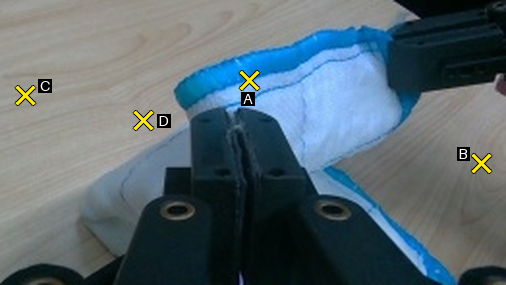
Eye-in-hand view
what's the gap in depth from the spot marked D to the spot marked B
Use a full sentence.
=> The extra depth of the spot marked B over the spot marked D is 0.098m.
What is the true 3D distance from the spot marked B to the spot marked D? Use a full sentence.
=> Measured point to point, the spot marked B and the spot marked D are 0.246m apart.
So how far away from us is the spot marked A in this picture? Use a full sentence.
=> The distance from the camera to the spot marked A comes out to 0.110m.
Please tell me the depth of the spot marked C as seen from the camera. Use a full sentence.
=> The range from the camera to the spot marked C is 0.210m.
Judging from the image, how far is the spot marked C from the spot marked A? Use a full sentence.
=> The distance of the spot marked C from the spot marked A is about 0.157m.
